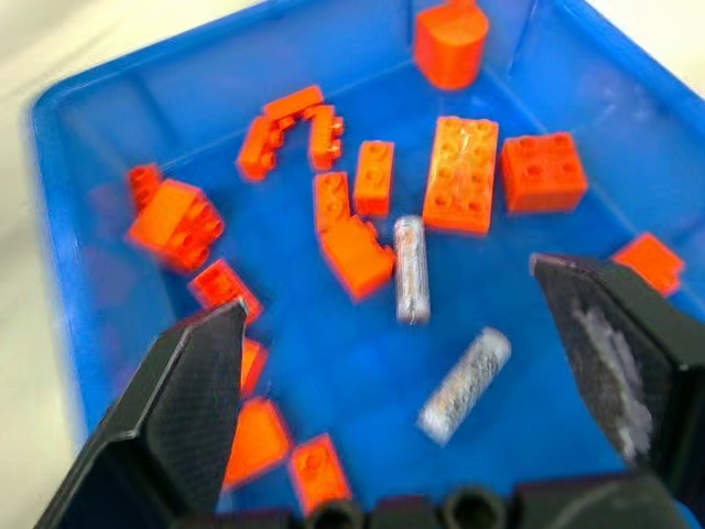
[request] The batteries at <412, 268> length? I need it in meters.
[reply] 0.050
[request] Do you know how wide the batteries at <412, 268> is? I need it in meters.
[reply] 0.014
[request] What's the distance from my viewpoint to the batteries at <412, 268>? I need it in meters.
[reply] 0.192
